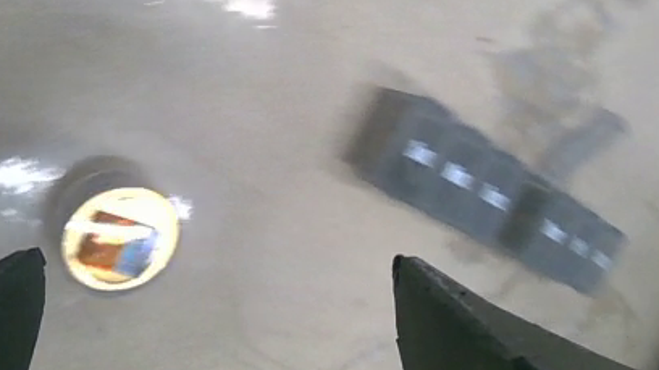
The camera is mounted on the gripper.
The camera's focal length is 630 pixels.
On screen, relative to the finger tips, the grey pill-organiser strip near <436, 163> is higher.
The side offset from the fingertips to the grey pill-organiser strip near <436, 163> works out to 8.2 centimetres to the right.
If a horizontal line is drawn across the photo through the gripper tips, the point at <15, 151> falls above it.
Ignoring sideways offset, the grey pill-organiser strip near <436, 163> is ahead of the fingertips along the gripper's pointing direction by 8.3 centimetres.
